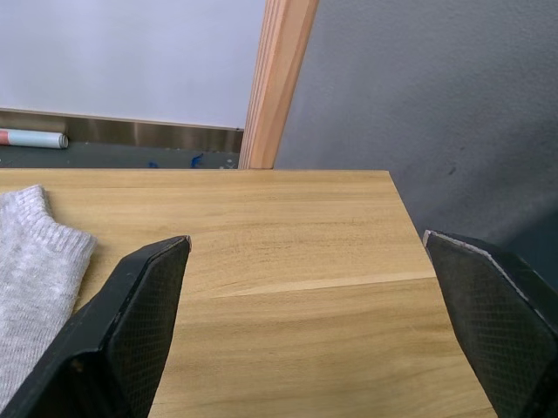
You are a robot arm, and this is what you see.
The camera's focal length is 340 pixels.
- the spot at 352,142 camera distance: 0.640 m
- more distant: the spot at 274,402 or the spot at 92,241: the spot at 92,241
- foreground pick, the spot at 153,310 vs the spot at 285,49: the spot at 153,310
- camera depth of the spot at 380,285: 0.211 m
